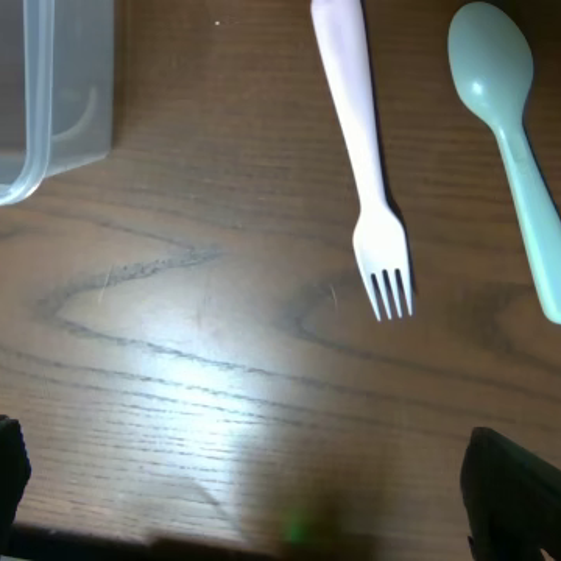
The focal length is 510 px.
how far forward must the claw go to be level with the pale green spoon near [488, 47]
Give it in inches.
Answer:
Something like 6.7 in.
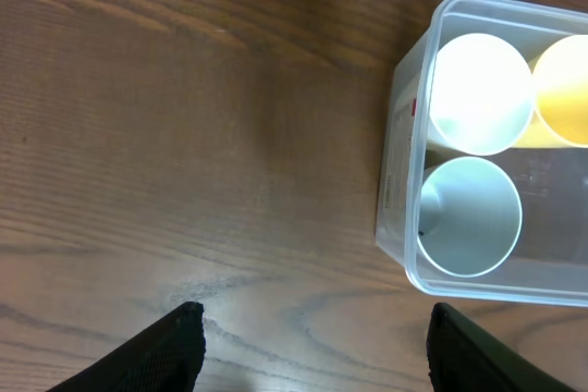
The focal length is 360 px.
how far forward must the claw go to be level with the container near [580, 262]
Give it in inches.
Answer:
Something like 8.1 in.
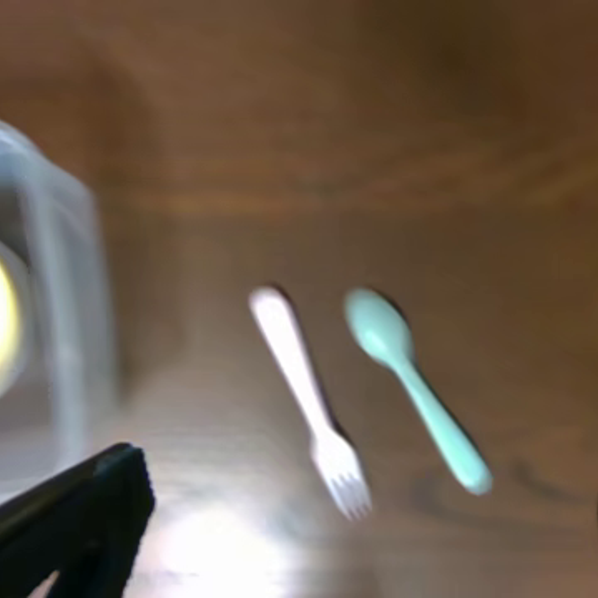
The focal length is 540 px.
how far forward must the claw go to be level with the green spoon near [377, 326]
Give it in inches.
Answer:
Something like 9.9 in.
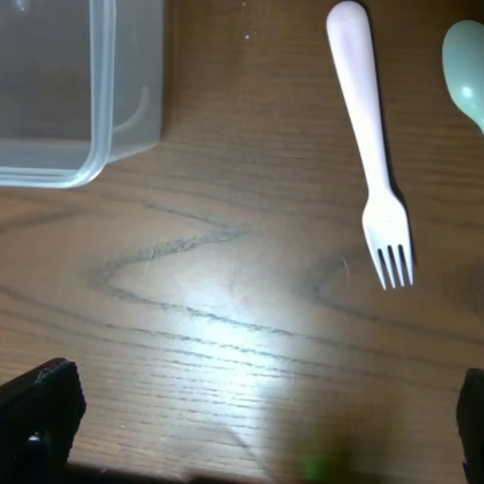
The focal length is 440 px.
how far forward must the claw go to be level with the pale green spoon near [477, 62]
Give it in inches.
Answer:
Something like 6.8 in.
